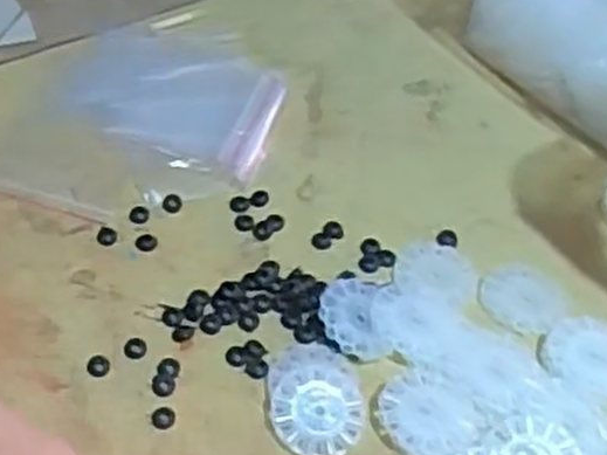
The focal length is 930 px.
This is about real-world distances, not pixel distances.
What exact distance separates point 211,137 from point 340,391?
16.8 cm

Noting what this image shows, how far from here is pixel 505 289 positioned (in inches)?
18.50

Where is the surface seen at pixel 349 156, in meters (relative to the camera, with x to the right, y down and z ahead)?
(0.025, -0.040, 0.523)

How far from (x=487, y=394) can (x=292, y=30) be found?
274mm

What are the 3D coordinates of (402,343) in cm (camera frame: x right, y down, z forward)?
(4.4, 5.2, 42.9)

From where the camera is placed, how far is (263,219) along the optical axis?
0.475 m

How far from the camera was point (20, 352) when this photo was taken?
15.77 inches

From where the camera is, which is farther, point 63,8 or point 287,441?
point 63,8

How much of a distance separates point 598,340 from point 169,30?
0.303 meters

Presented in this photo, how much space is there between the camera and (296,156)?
0.516m

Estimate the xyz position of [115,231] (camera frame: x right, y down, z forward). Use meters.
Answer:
(-0.094, 0.002, 0.454)

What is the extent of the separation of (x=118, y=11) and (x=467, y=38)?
0.220 meters

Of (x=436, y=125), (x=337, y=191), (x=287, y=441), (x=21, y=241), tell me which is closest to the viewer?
(x=287, y=441)

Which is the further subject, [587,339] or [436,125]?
[436,125]

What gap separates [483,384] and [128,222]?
18.5 cm

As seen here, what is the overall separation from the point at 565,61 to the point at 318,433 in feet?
1.001

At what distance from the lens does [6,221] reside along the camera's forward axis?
44.5cm

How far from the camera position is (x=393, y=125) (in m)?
0.544

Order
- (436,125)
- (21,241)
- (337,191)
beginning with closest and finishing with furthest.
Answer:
(21,241) → (337,191) → (436,125)

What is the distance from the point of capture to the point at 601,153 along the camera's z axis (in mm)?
559

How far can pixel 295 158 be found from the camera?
51.6 cm

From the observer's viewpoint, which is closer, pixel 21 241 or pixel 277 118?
pixel 21 241

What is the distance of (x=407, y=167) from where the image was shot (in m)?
0.519
